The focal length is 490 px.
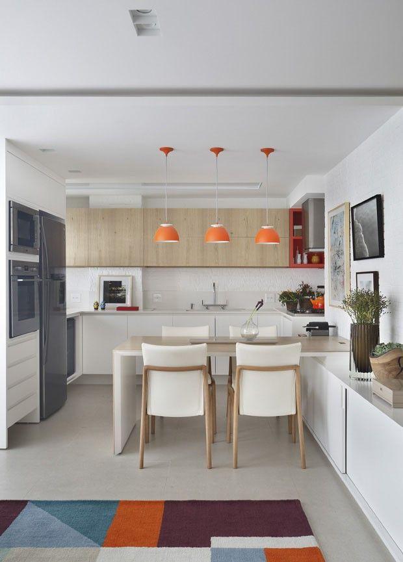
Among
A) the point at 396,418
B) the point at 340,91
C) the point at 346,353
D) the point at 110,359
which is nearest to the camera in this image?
the point at 396,418

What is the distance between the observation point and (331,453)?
3.66m

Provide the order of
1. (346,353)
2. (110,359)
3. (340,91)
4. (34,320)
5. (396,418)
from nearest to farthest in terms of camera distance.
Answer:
(396,418)
(340,91)
(346,353)
(34,320)
(110,359)

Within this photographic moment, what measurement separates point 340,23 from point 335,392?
2.39 m

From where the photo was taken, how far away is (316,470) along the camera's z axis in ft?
11.9

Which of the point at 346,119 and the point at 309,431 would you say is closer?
the point at 346,119

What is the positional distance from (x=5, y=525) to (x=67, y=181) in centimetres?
446

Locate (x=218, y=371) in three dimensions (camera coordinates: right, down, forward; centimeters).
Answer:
(24, 126, 683)

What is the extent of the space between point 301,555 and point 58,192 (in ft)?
14.5

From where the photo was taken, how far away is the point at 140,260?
7117 millimetres

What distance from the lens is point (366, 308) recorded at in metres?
3.61

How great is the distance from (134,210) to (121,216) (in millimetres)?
201

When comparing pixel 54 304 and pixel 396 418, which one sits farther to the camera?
pixel 54 304

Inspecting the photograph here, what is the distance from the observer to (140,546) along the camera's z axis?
8.50 ft

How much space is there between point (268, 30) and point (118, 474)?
10.00 feet

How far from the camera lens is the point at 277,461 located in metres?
3.82

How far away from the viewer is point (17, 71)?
3.04m

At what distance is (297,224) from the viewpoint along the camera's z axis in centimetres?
729

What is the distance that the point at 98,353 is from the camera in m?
6.71

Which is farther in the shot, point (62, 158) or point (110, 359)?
point (110, 359)

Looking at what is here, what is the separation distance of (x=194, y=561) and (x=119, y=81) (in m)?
2.84

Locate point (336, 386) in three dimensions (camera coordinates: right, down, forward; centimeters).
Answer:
(97, 76, 355)

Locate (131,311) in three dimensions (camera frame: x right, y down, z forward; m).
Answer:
(-0.96, 0.42, 6.80)
